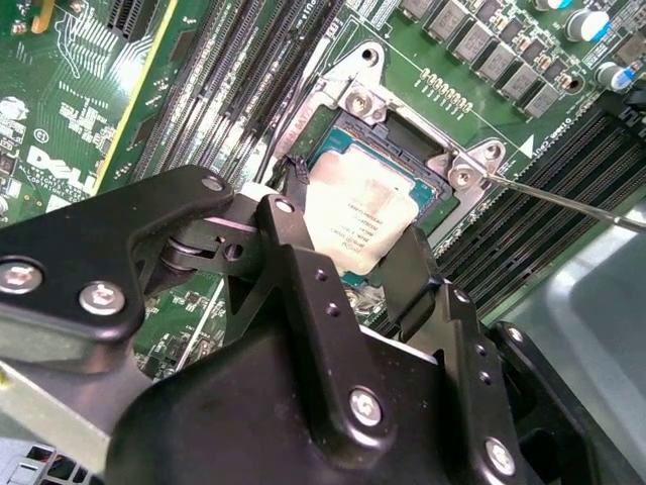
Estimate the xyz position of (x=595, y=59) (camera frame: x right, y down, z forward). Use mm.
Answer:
(89, -58, 128)

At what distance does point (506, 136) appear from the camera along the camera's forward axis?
0.14 m

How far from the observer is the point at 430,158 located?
14.5cm

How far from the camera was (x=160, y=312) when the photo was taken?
0.623 ft

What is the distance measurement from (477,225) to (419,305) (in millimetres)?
54

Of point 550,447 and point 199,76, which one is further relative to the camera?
point 199,76

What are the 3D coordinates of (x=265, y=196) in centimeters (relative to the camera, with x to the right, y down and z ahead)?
(-1.6, -1.2, 11.5)

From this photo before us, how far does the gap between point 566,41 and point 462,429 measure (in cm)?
12.3

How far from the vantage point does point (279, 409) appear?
64mm

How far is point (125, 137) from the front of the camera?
0.377 feet

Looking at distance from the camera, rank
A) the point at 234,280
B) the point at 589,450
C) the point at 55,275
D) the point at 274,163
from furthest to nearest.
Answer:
1. the point at 274,163
2. the point at 234,280
3. the point at 589,450
4. the point at 55,275

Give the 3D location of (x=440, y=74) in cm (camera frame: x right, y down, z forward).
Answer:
(3.9, -5.5, 13.2)

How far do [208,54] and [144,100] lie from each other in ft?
0.10

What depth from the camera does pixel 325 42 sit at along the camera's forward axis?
0.414 ft

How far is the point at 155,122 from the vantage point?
0.14 metres

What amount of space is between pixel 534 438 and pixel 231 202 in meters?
0.10

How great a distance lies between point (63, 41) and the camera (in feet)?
0.42

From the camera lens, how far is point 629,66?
0.418 feet

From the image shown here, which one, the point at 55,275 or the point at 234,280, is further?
the point at 234,280

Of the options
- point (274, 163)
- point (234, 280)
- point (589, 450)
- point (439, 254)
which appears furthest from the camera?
point (439, 254)

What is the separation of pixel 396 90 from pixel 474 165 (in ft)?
0.13

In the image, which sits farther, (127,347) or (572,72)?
(572,72)

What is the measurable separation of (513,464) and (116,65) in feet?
0.50
